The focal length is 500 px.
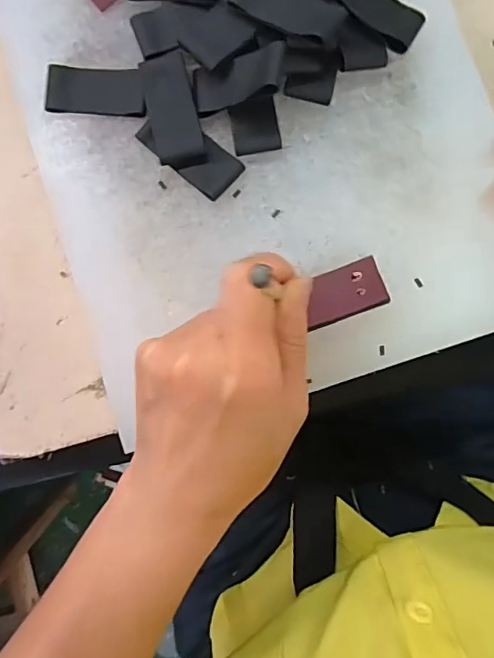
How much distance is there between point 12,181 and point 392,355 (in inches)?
9.99

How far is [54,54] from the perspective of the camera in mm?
287

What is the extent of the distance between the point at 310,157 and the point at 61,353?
189 mm

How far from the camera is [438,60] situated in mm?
274

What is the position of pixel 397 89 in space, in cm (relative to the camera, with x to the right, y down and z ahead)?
(8.6, -13.7, 27.6)

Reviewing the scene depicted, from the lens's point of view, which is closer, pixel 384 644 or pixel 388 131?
pixel 384 644

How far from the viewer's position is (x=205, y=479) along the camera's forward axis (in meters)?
0.21

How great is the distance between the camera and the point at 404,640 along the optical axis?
0.742 ft

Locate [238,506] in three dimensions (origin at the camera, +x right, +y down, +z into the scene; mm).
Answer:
(-4, 78, 227)

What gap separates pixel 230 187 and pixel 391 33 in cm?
12.1

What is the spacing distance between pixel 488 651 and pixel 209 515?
129mm

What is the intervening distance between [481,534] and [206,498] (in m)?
0.17

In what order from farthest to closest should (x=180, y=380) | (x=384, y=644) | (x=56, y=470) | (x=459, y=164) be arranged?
(x=56, y=470), (x=459, y=164), (x=384, y=644), (x=180, y=380)

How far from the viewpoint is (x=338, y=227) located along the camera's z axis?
10.96 inches

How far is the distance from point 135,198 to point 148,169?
0.73 inches

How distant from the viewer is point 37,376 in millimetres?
305

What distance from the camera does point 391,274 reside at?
0.901ft

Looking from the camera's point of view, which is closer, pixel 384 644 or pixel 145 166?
pixel 384 644

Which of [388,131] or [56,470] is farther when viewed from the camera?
[56,470]

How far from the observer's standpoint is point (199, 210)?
0.28m

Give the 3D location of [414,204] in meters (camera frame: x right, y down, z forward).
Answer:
(0.095, -0.071, 0.278)

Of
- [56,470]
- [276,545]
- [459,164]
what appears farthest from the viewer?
[276,545]

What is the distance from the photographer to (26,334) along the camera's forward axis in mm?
306
